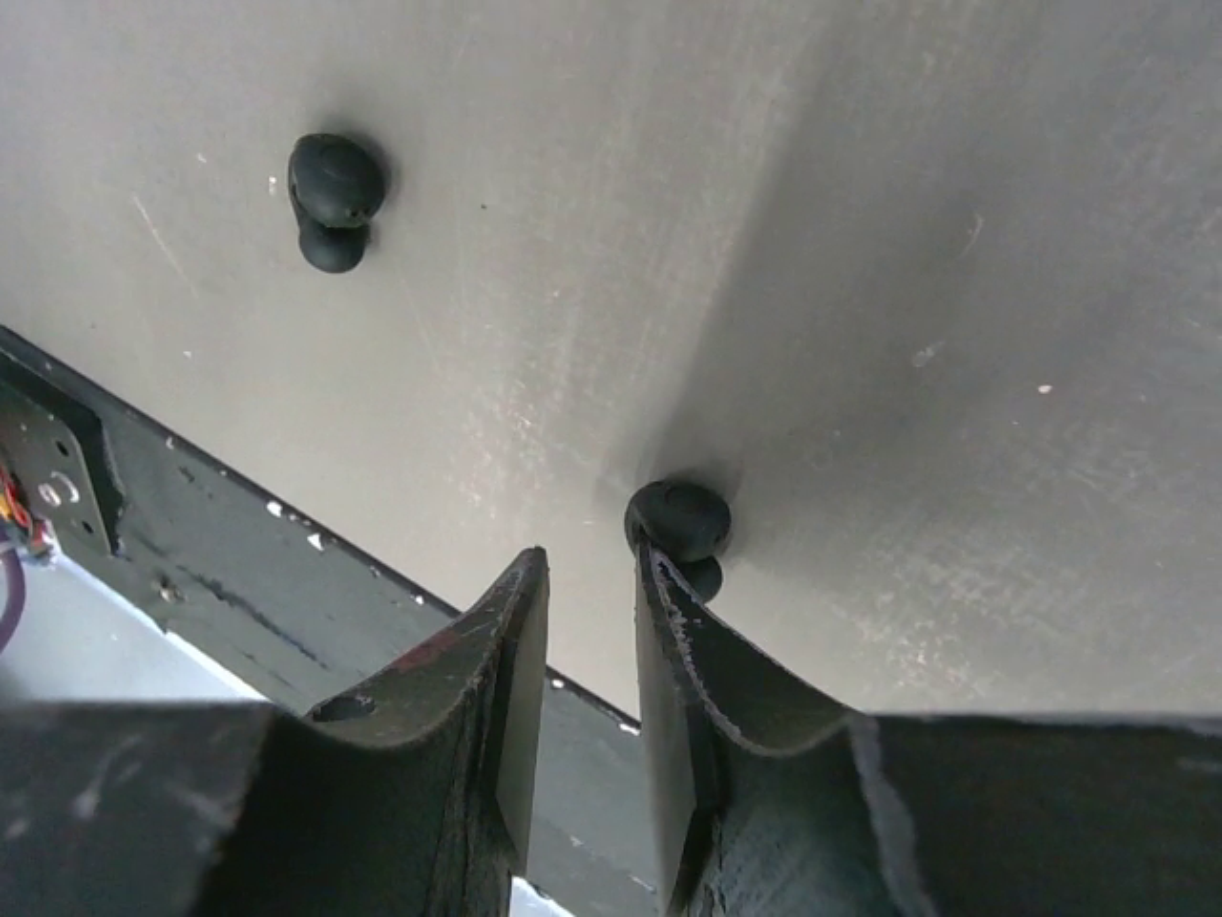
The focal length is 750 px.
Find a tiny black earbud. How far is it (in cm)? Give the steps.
Pixel: (337, 182)
Opposite edges: (337, 136), (337, 272)
Size in pixels = 272 − 136 = 136 px
Real size ≈ 2.6 cm
Distance from the camera = focal length × real size / size in pixels = 750 × 2.6 / 136 = 14.3 cm
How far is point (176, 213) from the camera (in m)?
0.180
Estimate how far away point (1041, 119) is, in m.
0.093
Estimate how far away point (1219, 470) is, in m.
0.104
